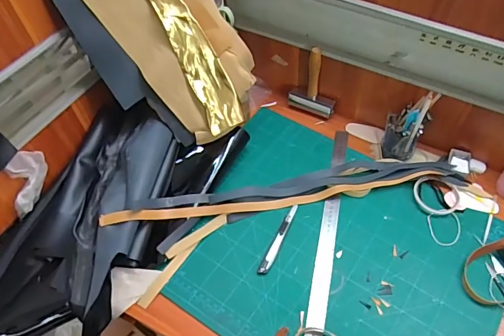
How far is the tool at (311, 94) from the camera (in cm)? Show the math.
Edges: (315, 46), (315, 115)
True span across the line of sight ~ 14.5 cm
Apparent span = 115 - 46 = 69 px
Focal length ~ 410 px
Depth = focal length * true span / apparent span = 410 * 14.5 / 69 = 86.2 cm
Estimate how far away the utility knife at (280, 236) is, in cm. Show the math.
Edges: (297, 205), (261, 274)
True span across the line of sight ~ 14.1 cm
Apparent span = sqrt((297 - 261)**2 + (274 - 205)**2) = 78 px
Depth = focal length * true span / apparent span = 410 * 14.1 / 78 = 74.1 cm
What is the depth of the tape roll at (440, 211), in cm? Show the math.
Edges: (413, 195), (459, 195)
True span across the line of sight ~ 8.8 cm
Apparent span = 459 - 413 = 46 px
Depth = focal length * true span / apparent span = 410 * 8.8 / 46 = 78.4 cm
